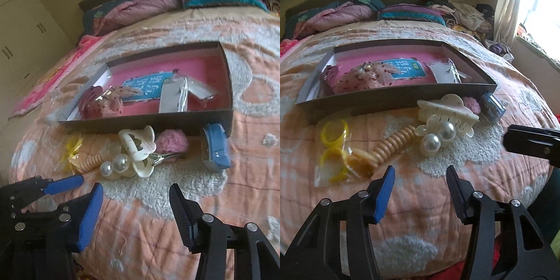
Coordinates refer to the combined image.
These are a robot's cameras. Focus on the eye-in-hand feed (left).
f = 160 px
> which one closer to camera, the blue clip at pixel (216, 148) or the pink pompom clip at pixel (172, 141)?
the blue clip
> Camera-to-point at (269, 179) range? (Unit: mm)
117 mm
> What depth would a depth sensor at the camera report for the point at (57, 61)? (Unit: mm)
2230 mm
> Camera distance of the point at (146, 59)? (Unit: mm)
352 mm
> The point at (78, 83) is how far from the camera? (Unit: mm)
475 mm
